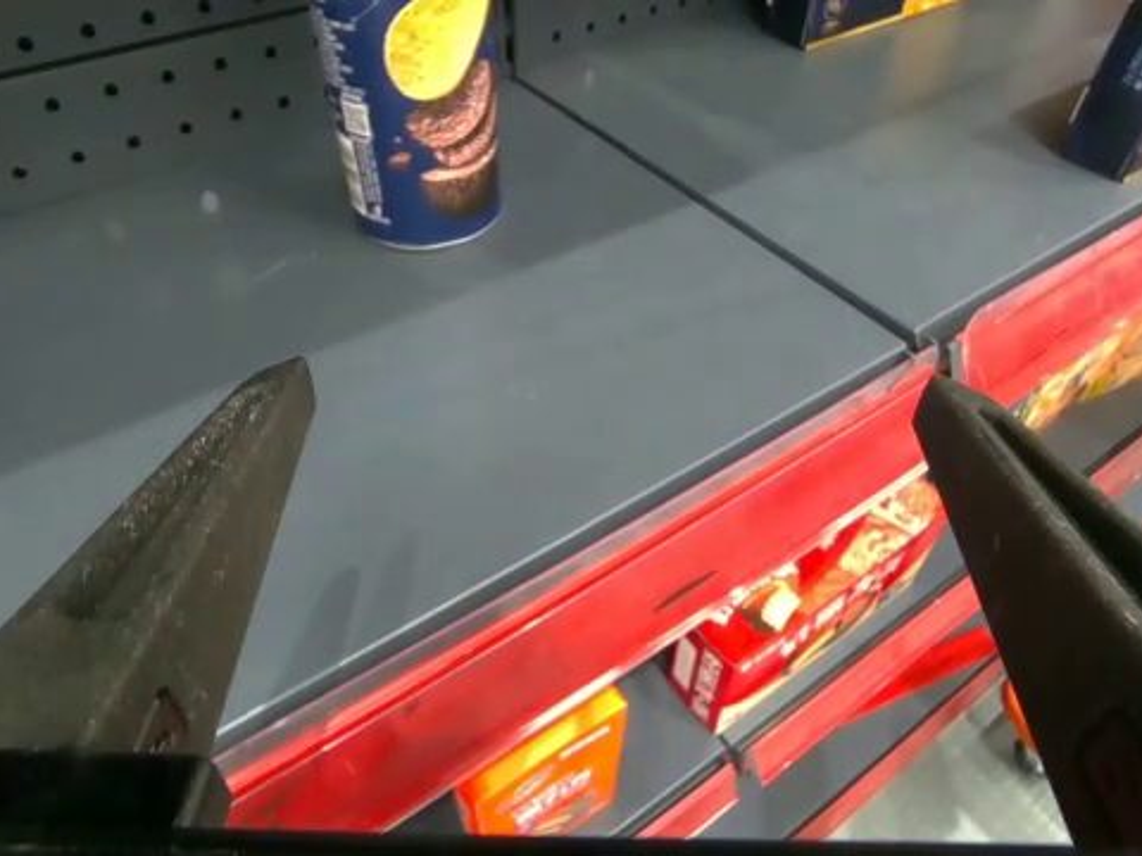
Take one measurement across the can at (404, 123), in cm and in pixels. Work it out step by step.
True span ≈ 5.5 cm
Edge pixels: (336, 125), (495, 122)
Span in pixels = sqrt((495 - 336)^2 + (125 - 122)^2) = 159 px
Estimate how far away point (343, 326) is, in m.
0.270
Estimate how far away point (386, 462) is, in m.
0.231
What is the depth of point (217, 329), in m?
0.269
